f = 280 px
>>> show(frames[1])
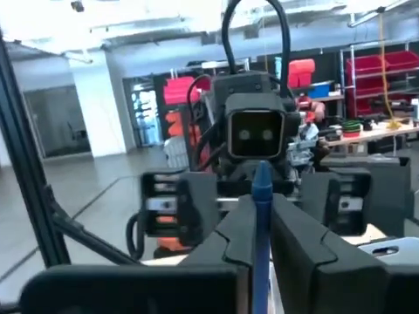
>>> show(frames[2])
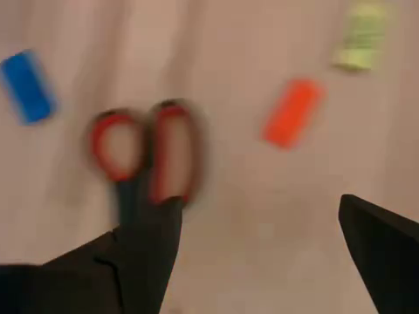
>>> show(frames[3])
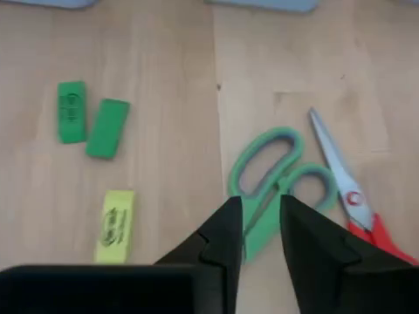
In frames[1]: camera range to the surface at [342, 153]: 7 feet.
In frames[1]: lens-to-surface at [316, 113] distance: 7 feet.
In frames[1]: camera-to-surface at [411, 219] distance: 7 feet.
